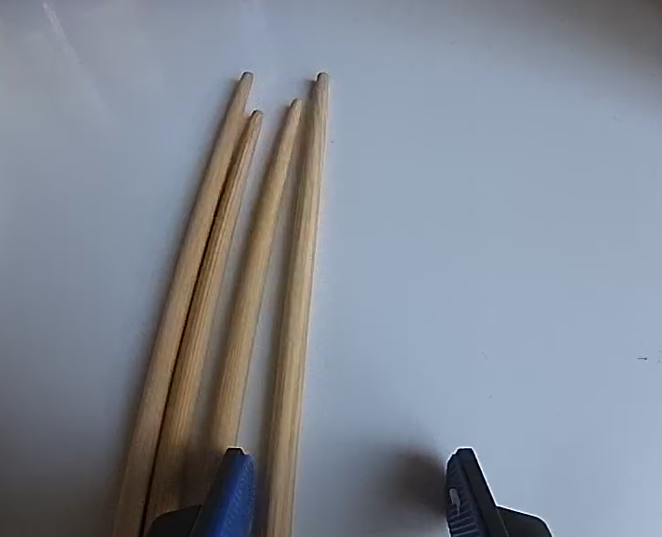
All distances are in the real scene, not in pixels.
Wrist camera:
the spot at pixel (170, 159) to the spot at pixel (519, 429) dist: 5.6 in
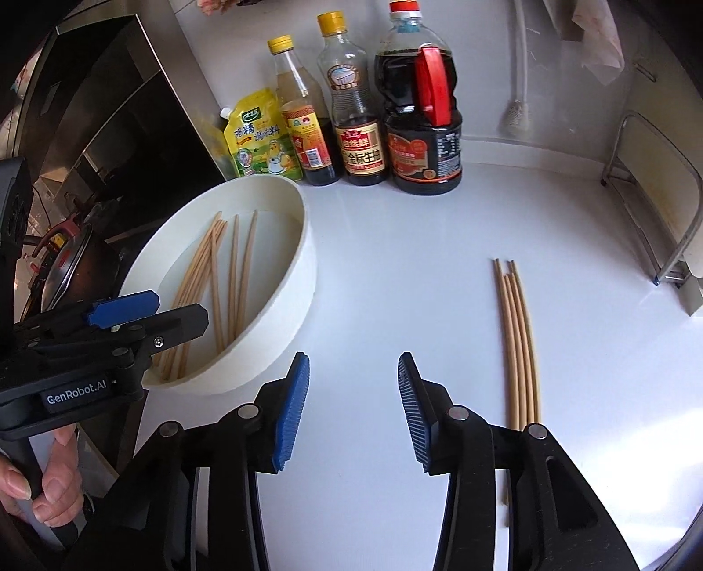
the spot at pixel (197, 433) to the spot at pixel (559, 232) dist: 15.1 in
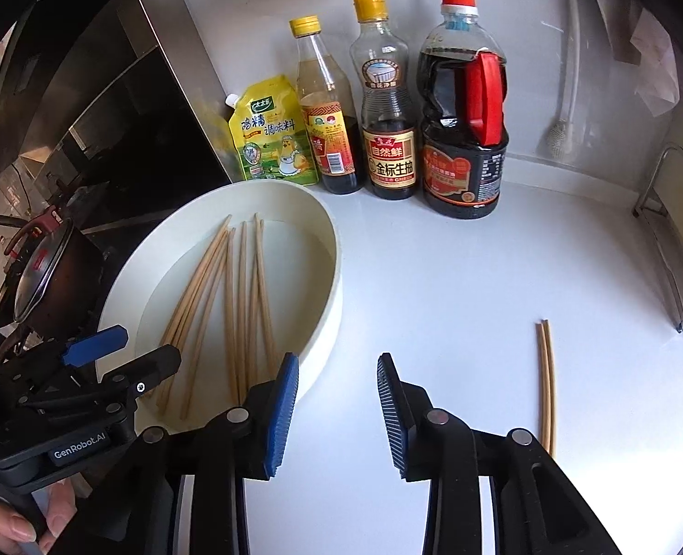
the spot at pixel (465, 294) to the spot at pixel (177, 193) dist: 18.8 in
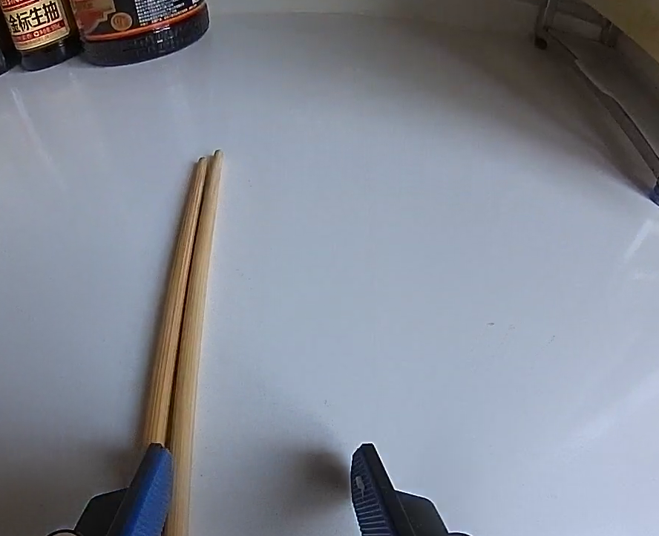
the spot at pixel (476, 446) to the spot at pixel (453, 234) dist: 3.5 in
